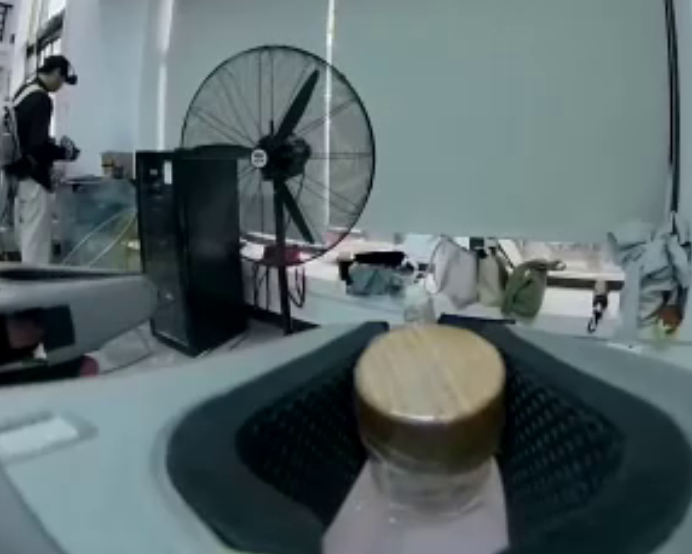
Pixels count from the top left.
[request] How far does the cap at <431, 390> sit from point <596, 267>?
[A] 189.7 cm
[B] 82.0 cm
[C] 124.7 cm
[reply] A
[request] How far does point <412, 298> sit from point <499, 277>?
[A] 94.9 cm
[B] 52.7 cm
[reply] B
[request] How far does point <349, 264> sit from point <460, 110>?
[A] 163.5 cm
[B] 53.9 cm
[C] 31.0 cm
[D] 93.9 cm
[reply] D
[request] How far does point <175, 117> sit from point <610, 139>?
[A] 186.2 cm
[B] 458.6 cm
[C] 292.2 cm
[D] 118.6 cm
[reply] C
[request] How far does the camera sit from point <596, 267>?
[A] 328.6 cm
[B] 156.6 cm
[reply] B
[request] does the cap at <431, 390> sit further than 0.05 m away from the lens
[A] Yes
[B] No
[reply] A
